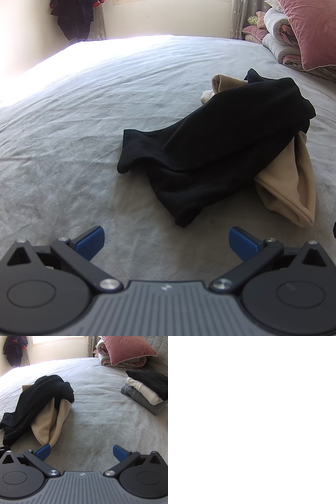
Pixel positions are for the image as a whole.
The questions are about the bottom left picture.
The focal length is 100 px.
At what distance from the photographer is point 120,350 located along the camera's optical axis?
21.94 inches

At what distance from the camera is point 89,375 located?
562 millimetres

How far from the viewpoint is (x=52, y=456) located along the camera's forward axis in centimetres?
18.9

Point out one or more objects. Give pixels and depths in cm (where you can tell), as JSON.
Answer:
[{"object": "sunny window", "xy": [57, 339]}, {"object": "wrinkly grey bed", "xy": [93, 416], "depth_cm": 28.3}]

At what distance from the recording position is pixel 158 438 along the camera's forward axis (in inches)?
8.12

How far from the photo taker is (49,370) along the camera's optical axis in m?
0.742

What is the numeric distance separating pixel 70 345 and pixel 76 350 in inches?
8.42

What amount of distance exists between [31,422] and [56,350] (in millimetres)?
2517

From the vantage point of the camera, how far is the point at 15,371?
3.390ft

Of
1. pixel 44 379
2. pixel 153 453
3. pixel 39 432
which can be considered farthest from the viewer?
pixel 44 379

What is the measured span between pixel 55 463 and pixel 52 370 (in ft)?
2.604

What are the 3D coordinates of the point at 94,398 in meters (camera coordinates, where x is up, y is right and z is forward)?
(0.082, 0.039, 0.358)

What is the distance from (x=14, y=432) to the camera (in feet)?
0.630

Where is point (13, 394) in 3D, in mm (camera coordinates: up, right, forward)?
(147, -404, 430)

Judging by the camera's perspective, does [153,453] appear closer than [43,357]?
Yes

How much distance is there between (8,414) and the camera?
0.282 m

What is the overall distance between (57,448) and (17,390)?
506 mm

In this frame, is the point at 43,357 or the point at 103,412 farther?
the point at 43,357
